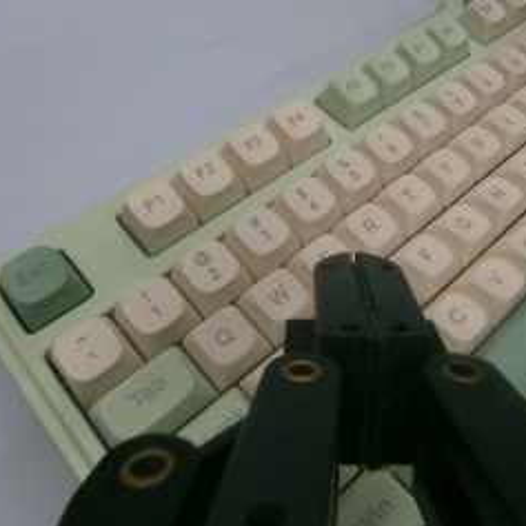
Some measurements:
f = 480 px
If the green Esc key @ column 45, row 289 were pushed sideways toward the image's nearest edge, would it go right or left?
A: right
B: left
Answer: B
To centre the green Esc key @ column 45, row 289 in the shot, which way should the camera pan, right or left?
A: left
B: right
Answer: A
